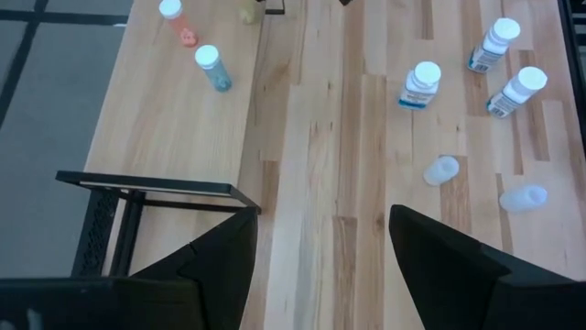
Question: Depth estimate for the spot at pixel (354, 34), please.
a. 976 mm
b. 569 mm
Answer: b

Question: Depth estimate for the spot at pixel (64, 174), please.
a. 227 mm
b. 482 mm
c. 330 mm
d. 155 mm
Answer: c

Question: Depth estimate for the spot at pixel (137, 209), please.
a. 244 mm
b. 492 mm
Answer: b

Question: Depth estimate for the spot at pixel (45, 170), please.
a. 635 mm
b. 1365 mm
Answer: b

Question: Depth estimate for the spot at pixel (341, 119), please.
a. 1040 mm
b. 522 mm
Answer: b

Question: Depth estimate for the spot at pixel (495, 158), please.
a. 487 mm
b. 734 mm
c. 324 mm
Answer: a

